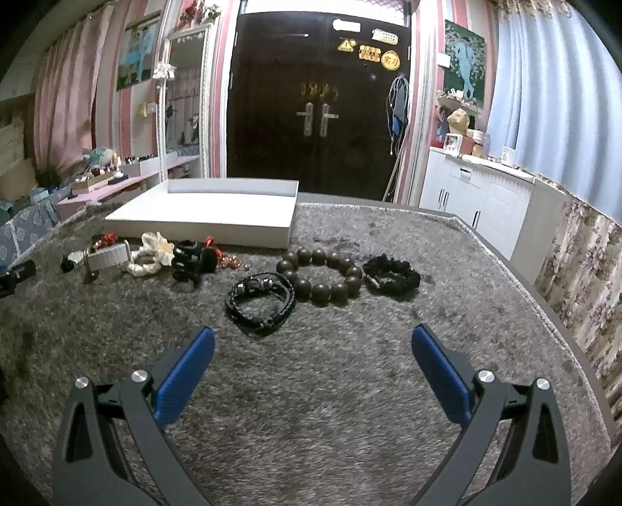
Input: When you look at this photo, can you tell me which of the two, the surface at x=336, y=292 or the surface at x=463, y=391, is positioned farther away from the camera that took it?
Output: The surface at x=336, y=292.
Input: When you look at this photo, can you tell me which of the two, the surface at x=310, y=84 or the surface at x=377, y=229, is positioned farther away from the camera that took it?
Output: The surface at x=310, y=84.
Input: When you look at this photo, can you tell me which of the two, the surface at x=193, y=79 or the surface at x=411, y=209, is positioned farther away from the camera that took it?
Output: The surface at x=193, y=79.
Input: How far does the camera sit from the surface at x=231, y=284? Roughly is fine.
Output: 25 centimetres.
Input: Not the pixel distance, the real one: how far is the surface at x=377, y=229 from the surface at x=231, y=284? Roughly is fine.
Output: 27 centimetres.
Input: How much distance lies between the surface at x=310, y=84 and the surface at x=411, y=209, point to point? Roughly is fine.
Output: 153 centimetres.
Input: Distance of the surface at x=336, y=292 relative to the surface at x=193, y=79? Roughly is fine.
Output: 188 centimetres.
